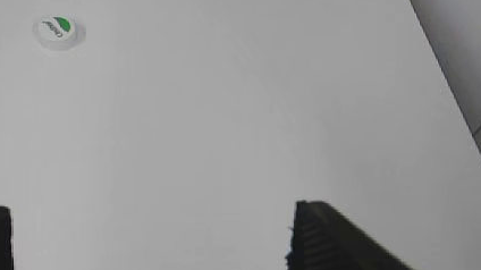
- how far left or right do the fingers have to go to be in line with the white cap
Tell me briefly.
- 2.9 inches to the left, more or less.
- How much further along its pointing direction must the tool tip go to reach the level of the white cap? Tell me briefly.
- Around 13.8 inches forward.
